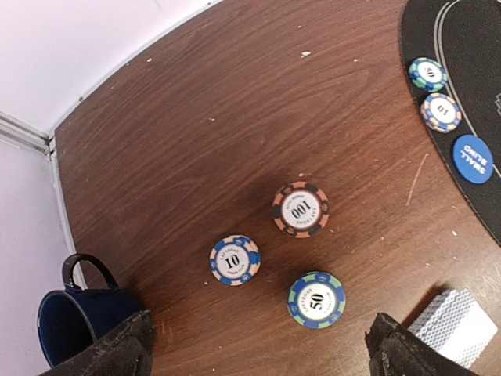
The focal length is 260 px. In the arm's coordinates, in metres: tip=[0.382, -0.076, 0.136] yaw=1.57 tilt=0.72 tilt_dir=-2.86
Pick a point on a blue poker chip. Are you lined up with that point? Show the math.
Blue poker chip: pixel (317, 297)
Spot straight below the gripper: (289, 302)
Gap right in the picture ≈ 0.020 m
Gap up in the picture ≈ 0.004 m
Picture right, in the arm's axes = (cos(yaw), sin(yaw)) = (cos(1.57), sin(1.57)) = (0.001, 1.000)
Picture up, in the arm's axes = (-sin(yaw), cos(yaw)) = (-1.000, 0.001)
Move = gap right × picture right + gap up × picture up = 0.020 × (0.001, 1.000) + 0.004 × (-1.000, 0.001) = (-0.004, 0.020) m
Target = tip + move = (0.382, -0.076) + (-0.004, 0.020) = (0.378, -0.056) m
Length of the move = √((-0.004)² + 0.020²) = 0.02040 m
Lined up (within 0.02 m)? 0.02040 ≥ 0.02, so no
